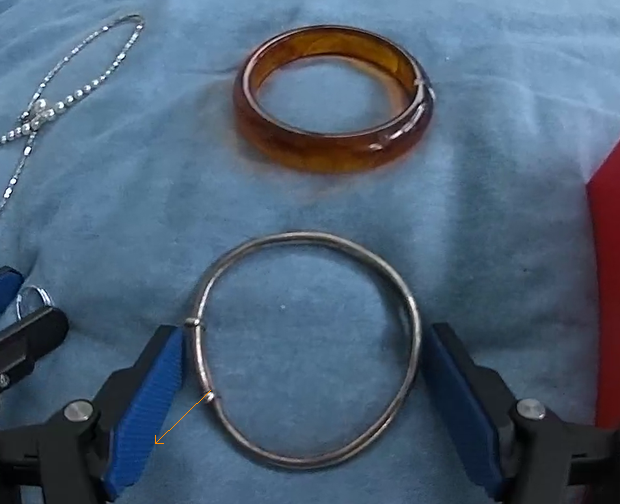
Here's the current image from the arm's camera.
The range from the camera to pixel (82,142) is 15.1 cm.
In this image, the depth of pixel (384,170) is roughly 12.8 cm.
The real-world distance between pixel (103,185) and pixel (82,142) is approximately 3.1 cm.
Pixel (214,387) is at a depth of 10.9 cm.
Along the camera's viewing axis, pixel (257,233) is 12.5 cm out.
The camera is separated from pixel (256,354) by 11.2 cm.
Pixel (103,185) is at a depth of 14.0 cm.
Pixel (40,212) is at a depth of 14.0 cm.
